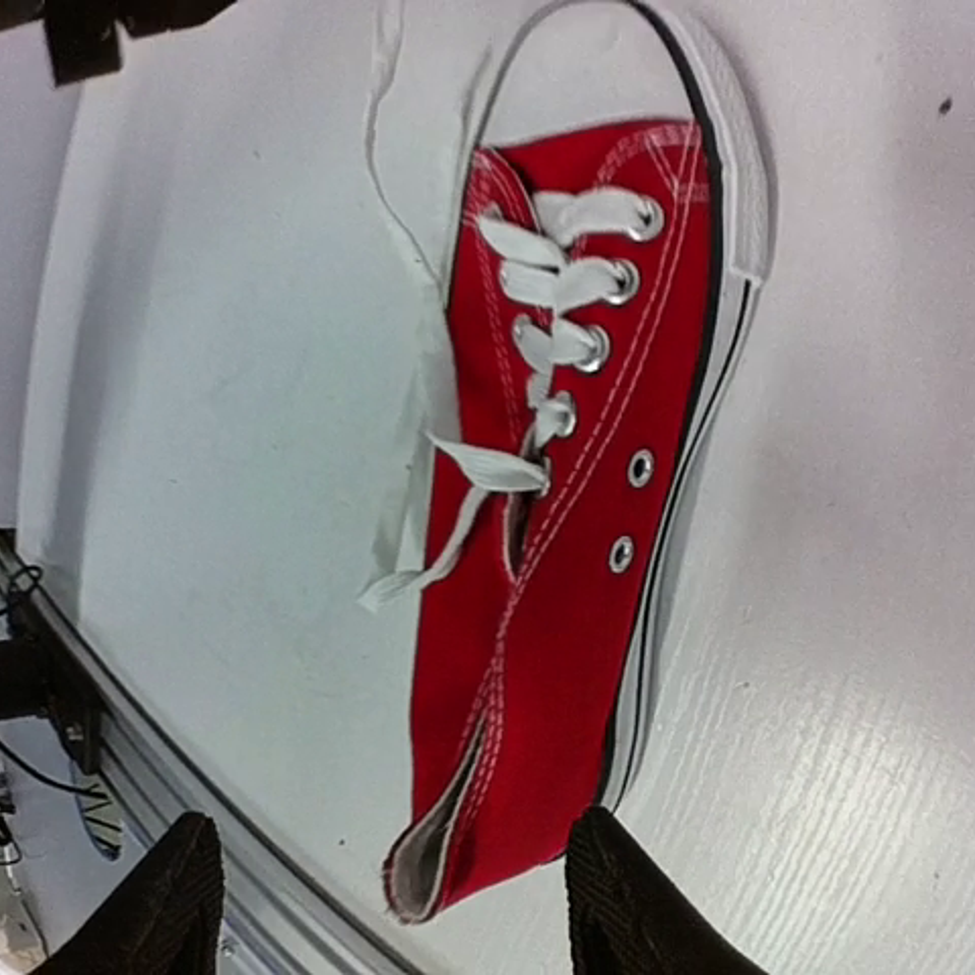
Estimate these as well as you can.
I need to know whether the shoe located at column 610, row 263 is less than 8 centimetres from the hand's fingertips.

No

